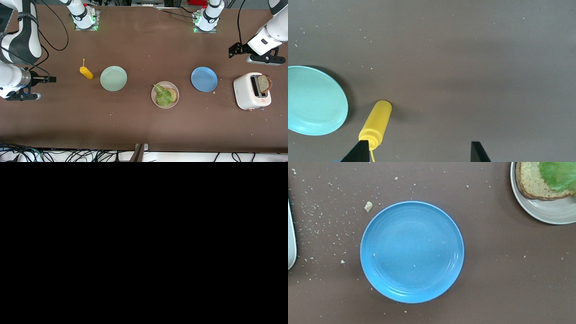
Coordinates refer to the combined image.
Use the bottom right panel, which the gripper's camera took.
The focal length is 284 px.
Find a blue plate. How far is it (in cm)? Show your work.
Position in the image: (411, 250)
Opposite edges: (360, 252), (464, 252)
Span in pixels = 464 - 360 = 104 px
True span ≈ 19.9 cm
Depth = focal length × true span / span in pixels = 284 × 19.9 / 104 = 54.3 cm
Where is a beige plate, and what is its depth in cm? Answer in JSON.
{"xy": [561, 214], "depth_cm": 53.6}
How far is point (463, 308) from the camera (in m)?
0.582
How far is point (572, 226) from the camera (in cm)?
55.2
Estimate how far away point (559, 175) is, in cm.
49.9
